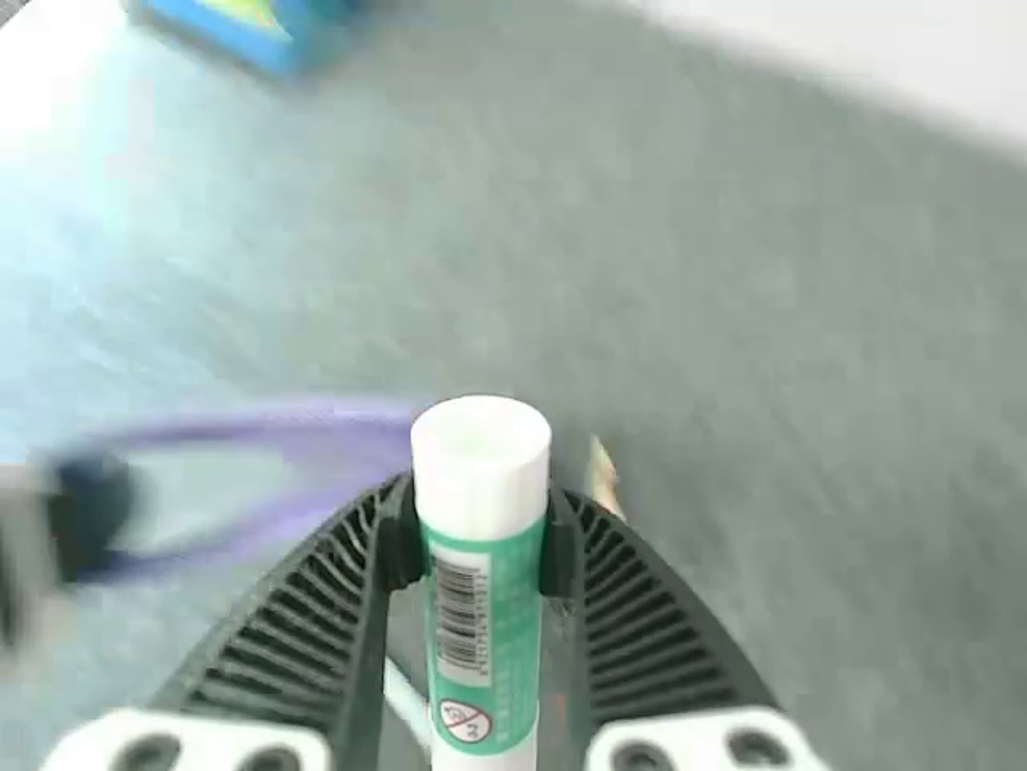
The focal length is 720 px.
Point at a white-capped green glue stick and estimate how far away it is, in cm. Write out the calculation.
Location: (477, 554)
Opposite edges: (426, 583), (539, 583)
Span in pixels = 539 − 426 = 113 px
True span ≈ 1.9 cm
Depth = focal length × true span / span in pixels = 720 × 1.9 / 113 = 12.1 cm
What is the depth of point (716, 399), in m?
0.38
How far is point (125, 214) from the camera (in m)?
0.48
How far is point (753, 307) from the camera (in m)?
0.40
